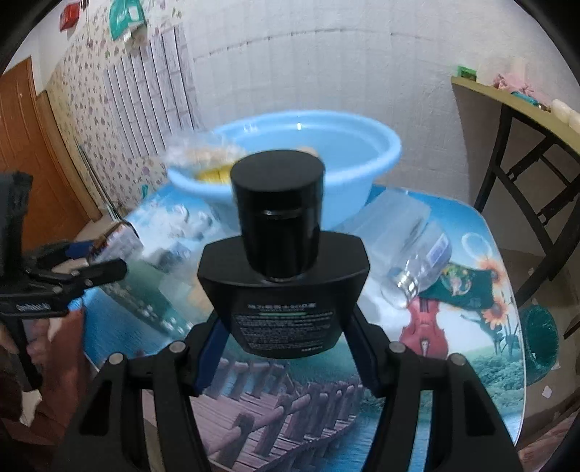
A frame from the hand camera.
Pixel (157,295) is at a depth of 20.0 cm.
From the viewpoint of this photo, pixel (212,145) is 18.6 cm away.
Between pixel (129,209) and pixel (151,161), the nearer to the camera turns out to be pixel (151,161).
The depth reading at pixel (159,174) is 102.7 cm.
